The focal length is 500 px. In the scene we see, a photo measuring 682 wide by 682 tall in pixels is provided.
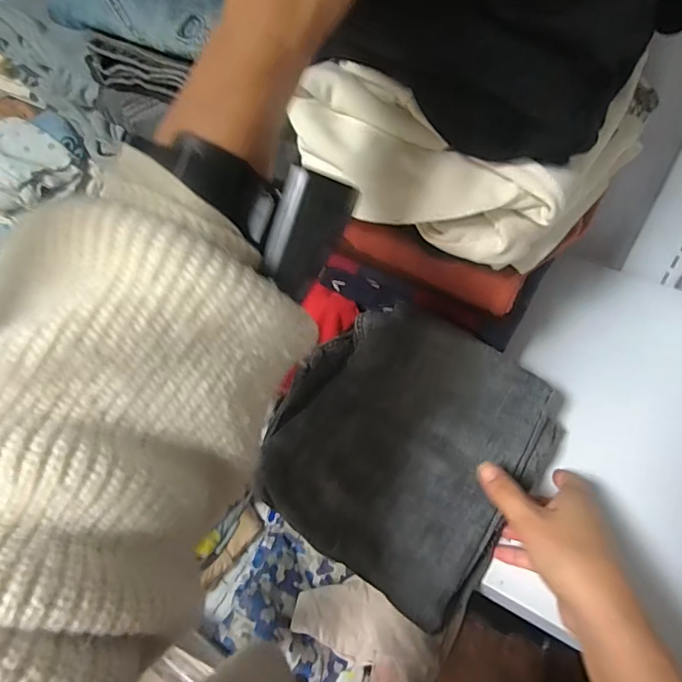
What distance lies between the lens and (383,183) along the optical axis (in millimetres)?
361

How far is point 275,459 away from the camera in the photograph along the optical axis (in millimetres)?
432

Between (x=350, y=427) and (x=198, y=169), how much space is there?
10.93 inches

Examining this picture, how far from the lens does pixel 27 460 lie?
17.7 centimetres

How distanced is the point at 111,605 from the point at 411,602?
248 millimetres

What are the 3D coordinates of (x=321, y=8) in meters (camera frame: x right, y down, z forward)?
(-0.009, -0.148, 0.216)

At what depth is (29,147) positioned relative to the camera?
1.906 feet

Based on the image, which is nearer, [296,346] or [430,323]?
[296,346]

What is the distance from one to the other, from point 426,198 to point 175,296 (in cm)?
22.4

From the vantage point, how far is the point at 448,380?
454mm

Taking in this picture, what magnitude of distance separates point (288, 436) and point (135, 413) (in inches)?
9.84

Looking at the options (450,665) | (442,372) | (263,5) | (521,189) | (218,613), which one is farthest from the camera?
(218,613)

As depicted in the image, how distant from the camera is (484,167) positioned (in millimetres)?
348

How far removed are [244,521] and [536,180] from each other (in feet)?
2.657

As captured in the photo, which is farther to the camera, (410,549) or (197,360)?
(410,549)

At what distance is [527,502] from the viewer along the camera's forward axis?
0.362 metres

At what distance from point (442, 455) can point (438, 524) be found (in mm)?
58

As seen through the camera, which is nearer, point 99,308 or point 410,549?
point 99,308

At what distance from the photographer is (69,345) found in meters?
0.186

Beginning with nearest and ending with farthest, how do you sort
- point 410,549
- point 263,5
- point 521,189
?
1. point 263,5
2. point 521,189
3. point 410,549

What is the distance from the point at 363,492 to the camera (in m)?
0.414

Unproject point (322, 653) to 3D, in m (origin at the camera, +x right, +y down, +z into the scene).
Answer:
(-0.029, 0.487, 0.808)

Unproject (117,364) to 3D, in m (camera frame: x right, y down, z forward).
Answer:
(-0.088, 0.009, 0.197)
